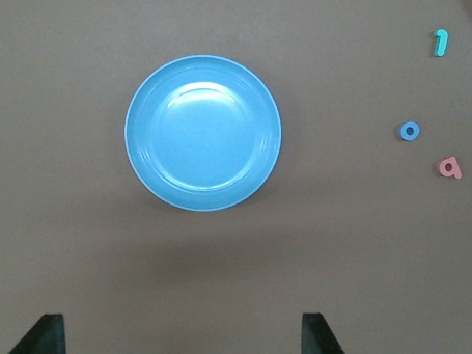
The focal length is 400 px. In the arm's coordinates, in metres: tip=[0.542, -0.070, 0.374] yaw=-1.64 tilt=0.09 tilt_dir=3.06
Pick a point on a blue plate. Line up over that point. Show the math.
Blue plate: at (202, 118)
Going straight down, the gripper lands at: (202, 165)
Gap right in the picture ≈ 0.002 m
Gap up in the picture ≈ 0.061 m
Picture right, in the arm's axes = (cos(yaw), sin(yaw)) = (cos(-1.64), sin(-1.64)) = (-0.069, -0.998)
Picture up, in the arm's axes = (-sin(yaw), cos(yaw)) = (0.998, -0.069)
Move = gap right × picture right + gap up × picture up = 0.002 × (-0.069, -0.998) + 0.061 × (0.998, -0.069) = (0.061, -0.006) m
New position = tip + move = (0.542, -0.070) + (0.061, -0.006) = (0.603, -0.076) m
Distance to move = √(0.061² + (-0.006)²) = 0.061 m
Lined up before the move (within 0.02 m)? 0.061 ≥ 0.02, so no
